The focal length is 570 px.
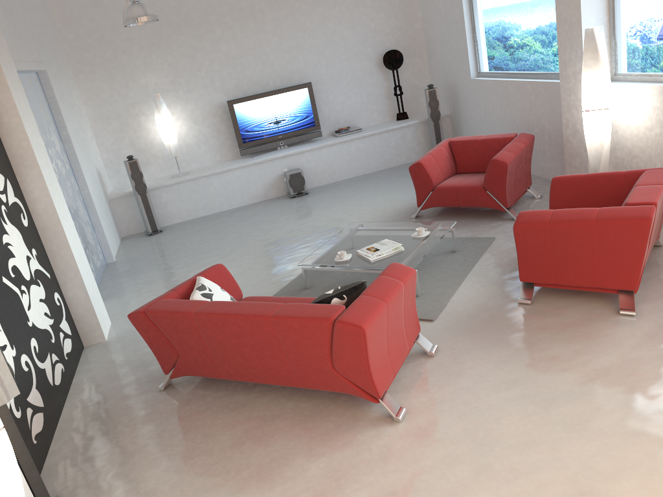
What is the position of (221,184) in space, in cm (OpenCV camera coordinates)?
(-169, -98, 882)

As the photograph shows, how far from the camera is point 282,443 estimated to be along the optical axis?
3.42 meters

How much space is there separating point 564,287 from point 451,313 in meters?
0.85

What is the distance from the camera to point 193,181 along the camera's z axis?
870cm

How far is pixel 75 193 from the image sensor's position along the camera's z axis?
695 centimetres

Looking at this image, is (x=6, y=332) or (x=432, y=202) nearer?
(x=6, y=332)

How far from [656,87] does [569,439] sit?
3637 mm

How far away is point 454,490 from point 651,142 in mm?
4104

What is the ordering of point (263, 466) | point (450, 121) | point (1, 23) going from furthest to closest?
1. point (450, 121)
2. point (1, 23)
3. point (263, 466)

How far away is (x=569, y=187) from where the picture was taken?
4.83 metres

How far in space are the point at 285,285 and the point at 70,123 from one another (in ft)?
12.6

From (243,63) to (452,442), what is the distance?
24.0ft

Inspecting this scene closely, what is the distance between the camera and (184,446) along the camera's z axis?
3.58 meters

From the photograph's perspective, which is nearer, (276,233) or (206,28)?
(276,233)

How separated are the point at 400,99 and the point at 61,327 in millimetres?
6809

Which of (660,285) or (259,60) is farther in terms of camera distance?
(259,60)

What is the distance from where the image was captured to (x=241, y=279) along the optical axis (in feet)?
19.8

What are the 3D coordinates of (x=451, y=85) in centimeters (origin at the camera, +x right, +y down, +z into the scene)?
(189, -257, 903)

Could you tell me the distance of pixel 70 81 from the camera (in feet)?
26.6

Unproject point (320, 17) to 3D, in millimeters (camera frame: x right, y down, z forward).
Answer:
(-178, -3642, 9034)

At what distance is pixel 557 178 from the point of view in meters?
4.91

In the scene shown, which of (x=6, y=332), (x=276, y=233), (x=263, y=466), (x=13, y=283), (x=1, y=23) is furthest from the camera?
(x=276, y=233)

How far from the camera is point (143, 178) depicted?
822cm
